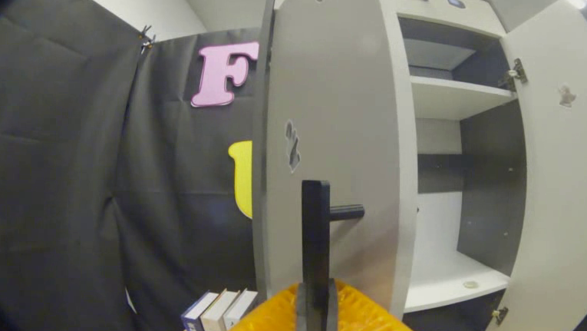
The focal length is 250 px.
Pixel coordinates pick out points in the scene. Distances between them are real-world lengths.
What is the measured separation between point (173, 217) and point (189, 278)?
23.9cm

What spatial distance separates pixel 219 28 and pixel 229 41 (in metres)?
2.41

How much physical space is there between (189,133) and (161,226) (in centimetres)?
33.4

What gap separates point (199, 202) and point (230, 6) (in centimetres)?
252.3

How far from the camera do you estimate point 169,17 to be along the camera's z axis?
1652 millimetres

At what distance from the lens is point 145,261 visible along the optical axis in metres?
0.65

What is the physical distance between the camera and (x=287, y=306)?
0.10 meters

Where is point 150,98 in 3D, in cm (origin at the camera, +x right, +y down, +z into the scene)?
(-44.6, -23.1, 64.4)

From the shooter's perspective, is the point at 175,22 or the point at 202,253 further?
the point at 175,22

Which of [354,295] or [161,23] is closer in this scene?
[354,295]

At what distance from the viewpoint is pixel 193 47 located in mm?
646

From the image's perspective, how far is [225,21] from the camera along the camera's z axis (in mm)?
2332

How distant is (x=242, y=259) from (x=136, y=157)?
479 millimetres

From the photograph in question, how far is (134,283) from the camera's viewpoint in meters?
0.65

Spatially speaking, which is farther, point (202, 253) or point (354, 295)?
point (202, 253)

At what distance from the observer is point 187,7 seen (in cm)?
193.9

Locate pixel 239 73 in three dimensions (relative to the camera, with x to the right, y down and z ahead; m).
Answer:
(-0.159, -0.301, 0.656)

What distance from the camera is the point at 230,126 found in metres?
0.66

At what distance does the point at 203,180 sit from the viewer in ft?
2.17

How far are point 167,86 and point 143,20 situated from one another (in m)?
1.46

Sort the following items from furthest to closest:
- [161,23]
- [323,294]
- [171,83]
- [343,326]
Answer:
1. [161,23]
2. [171,83]
3. [323,294]
4. [343,326]

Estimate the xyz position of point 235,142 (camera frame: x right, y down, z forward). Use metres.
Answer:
(-0.160, -0.072, 0.664)

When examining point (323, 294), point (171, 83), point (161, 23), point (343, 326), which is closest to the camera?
point (343, 326)
